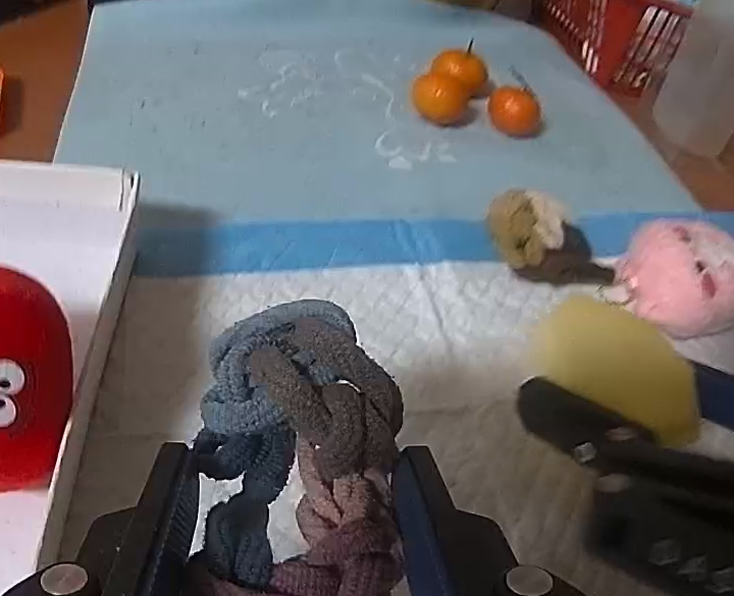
How far into the scene is the surface at (307, 244), counting from the camera?
A: 28.3 centimetres
B: 85.8 centimetres
C: 49.2 centimetres
D: 149.5 centimetres
Answer: A
What is the Euclidean distance between the surface at (56, 434) and the surface at (509, 2)?
A: 140.5 centimetres
B: 92.7 centimetres
C: 61.2 centimetres
D: 40.4 centimetres
Answer: C
Find the real distance, not the image one, between the surface at (584, 484) and the surface at (307, 244).
A: 15.8 centimetres
B: 8.7 centimetres
Answer: A
Compared with the surface at (509, 2), is the surface at (451, 325) closer to the camera?
A: Yes
B: No
Answer: A
How far are the surface at (342, 195) and the surface at (47, 99) from each other?
A: 78.5 centimetres
B: 19.5 centimetres
C: 39.1 centimetres
Answer: B
nearer the camera? the surface at (56, 434) or the surface at (342, 195)
A: the surface at (56, 434)
B: the surface at (342, 195)
Answer: A
Quick sanity check: the surface at (584, 484) more than 40 centimetres out from the camera?
A: Yes
B: No
Answer: B
depth of the surface at (47, 99)
A: 52.5 centimetres
B: 33.4 centimetres
C: 21.2 centimetres
Answer: B
